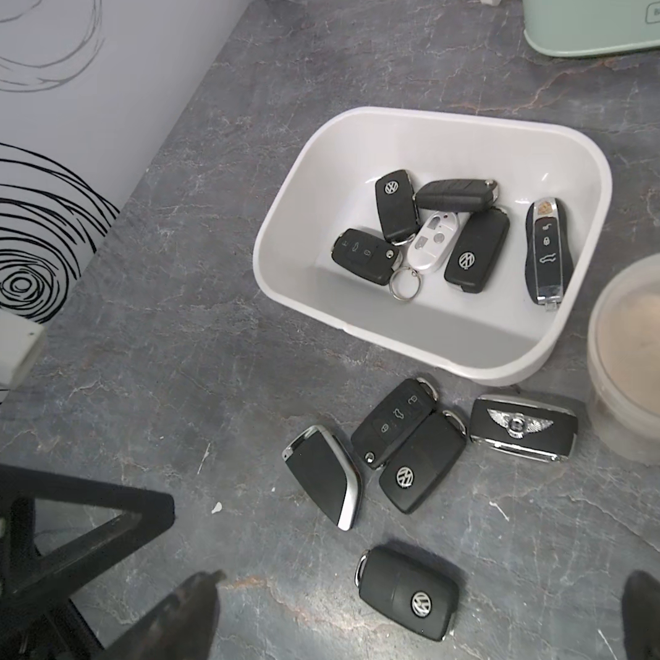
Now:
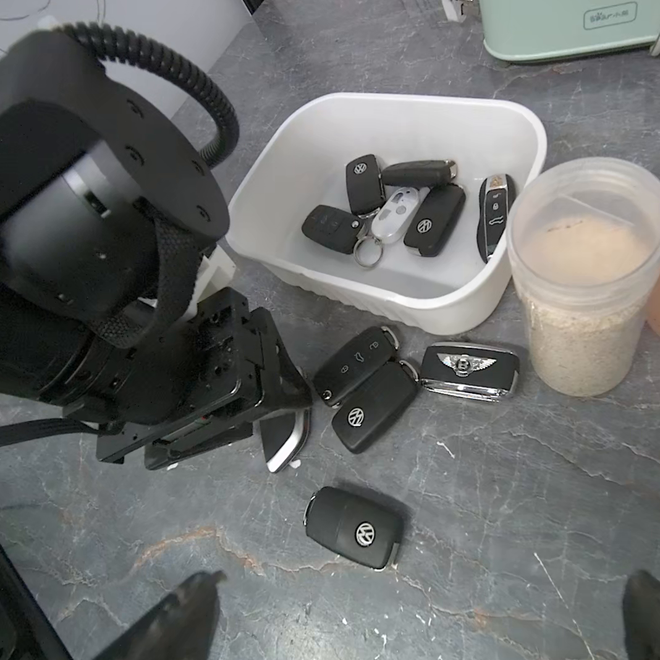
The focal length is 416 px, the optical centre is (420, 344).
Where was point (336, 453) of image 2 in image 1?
[383, 507]
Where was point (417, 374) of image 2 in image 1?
[464, 427]
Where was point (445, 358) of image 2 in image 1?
[496, 415]
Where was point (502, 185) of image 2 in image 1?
[552, 213]
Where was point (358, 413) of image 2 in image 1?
[406, 473]
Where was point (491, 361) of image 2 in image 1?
[548, 423]
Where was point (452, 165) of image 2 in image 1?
[494, 187]
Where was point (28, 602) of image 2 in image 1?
[90, 639]
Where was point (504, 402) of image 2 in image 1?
[561, 463]
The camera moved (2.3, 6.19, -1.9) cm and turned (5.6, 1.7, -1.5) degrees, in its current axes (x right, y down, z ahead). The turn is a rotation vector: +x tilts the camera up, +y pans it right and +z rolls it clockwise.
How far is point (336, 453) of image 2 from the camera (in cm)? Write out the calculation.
Match in image 1: (383, 507)
Lens distortion: small, but non-square pixels can throw off triangulation
Estimated depth ≈ 30.2 cm
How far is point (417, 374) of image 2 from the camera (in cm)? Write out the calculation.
Match in image 1: (464, 427)
Lens distortion: small
Corrected for the turn = (464, 427) rotated by (-5.6, -1.7, 1.5) degrees = (450, 471)
Disparity in y = 471 − 374 = 97 px
Pixels from centre = 471 − 344 = 127 px
Depth = (focal length × move down − pixels from centre × move ahead) ÷ disparity = (416 × 6.19 − 127 × (-1.9)) ÷ 97 = (2575.04 − (-241.3)) ÷ 97 = 2816.34 ÷ 97 = 29.0 cm
